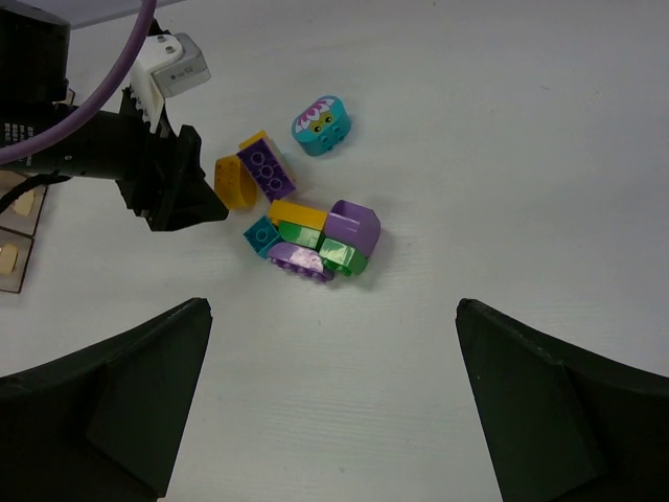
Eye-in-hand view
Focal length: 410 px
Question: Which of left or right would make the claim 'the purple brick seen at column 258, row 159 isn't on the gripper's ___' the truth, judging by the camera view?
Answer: Right

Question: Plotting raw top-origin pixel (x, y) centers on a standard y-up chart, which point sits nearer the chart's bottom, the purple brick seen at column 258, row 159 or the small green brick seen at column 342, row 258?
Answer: The purple brick

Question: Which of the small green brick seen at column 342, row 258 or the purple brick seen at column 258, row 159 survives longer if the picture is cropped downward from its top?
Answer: The small green brick

